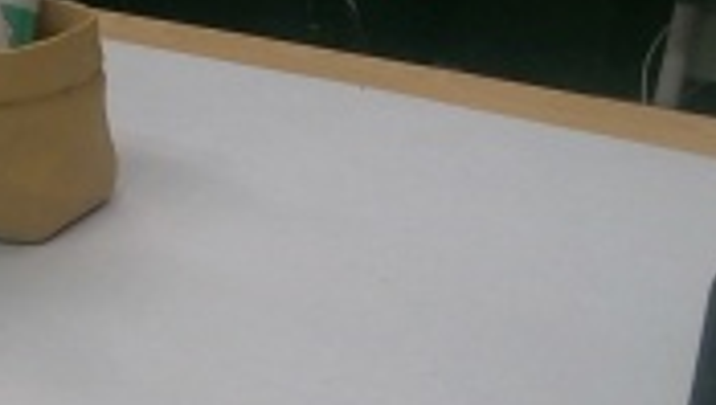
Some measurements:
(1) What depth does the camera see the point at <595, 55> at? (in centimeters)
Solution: 187.1
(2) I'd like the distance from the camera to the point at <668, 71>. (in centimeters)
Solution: 171.6
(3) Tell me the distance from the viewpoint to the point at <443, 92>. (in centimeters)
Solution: 52.8
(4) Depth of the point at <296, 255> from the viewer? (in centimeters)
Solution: 32.8
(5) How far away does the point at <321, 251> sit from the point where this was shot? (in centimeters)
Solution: 33.3
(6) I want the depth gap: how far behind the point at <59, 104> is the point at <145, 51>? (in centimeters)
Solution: 22.3
